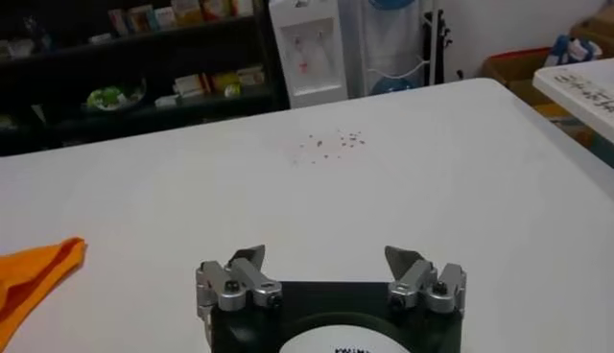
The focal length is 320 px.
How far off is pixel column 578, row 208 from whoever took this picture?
32.3 cm.

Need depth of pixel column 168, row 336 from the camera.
29.0 cm.

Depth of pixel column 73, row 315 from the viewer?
33.1 cm.

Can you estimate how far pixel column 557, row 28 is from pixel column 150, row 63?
234.2 cm.

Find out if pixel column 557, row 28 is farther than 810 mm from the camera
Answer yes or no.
Yes.

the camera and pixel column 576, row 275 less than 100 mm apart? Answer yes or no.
No.

